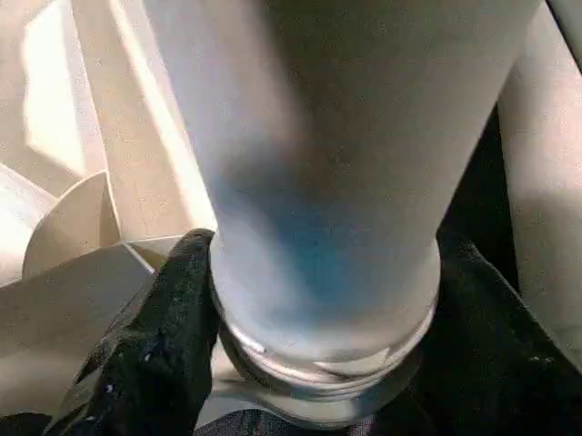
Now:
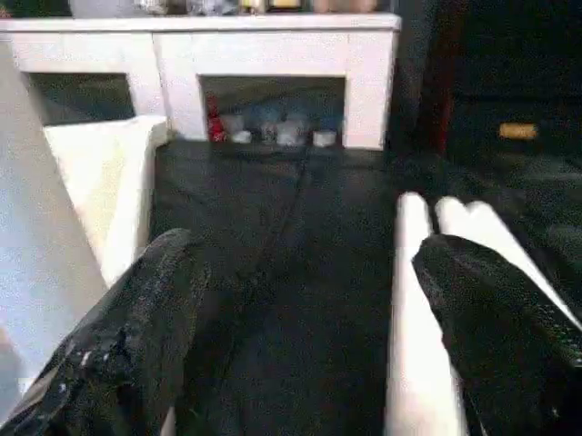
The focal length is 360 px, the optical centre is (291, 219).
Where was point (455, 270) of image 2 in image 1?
on the gripper
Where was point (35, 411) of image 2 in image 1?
on the gripper
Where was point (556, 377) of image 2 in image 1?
on the gripper
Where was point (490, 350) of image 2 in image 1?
on the gripper
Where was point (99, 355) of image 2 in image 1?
on the gripper
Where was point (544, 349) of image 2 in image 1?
on the gripper
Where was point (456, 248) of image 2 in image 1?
on the gripper
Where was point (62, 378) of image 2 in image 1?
on the gripper
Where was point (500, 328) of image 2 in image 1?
on the gripper
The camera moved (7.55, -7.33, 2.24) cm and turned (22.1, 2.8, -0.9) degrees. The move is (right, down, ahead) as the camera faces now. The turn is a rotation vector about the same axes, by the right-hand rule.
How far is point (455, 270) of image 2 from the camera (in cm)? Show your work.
Match in image 1: it moves with the camera, so can't triangulate
Estimated depth ≈ 8.2 cm
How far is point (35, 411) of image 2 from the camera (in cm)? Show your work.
Match in image 1: it moves with the camera, so can't triangulate
Estimated depth ≈ 5.2 cm
